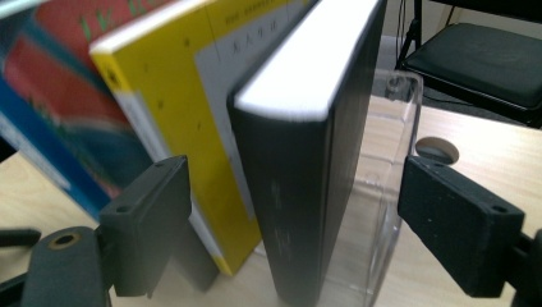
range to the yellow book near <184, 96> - 6 inches
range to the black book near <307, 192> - 5 inches
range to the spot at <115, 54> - 5 inches
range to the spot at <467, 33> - 39 inches
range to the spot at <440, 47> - 37 inches
